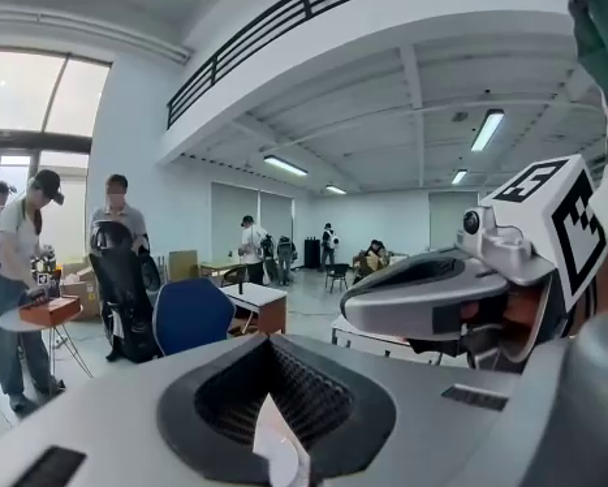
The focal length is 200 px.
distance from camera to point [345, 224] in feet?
19 feet or so.

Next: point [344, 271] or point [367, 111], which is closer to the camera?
Point [367, 111], it seems.

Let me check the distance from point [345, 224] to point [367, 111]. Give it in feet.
~12 feet

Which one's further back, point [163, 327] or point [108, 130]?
Point [108, 130] sits farther back.

